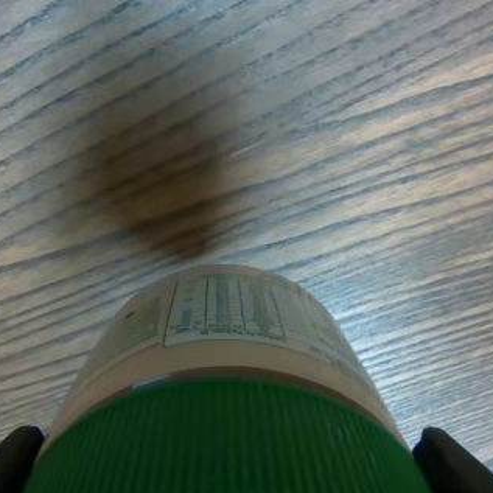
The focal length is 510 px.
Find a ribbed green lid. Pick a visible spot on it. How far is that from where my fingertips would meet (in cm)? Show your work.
Where the fingertips would meet: at (211, 459), depth ~ 9.5 cm
Ribbed green lid: at (216, 467), depth ~ 5.6 cm
Ahead = object depth - fingertip depth = 5.6 - 9.5 = -3.9 cm
Right of the fingertips ~ 0.1 cm
Down from the fingertips ~ -1.3 cm
Distance = sqrt(ahead**2 + right**2 + down**2) = sqrt((-3.9)**2 + 0.1**2 + (-1.3)**2) = 4.1 cm
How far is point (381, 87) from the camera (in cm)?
16.2
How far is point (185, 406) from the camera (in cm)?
6.5
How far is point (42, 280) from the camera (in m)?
0.180
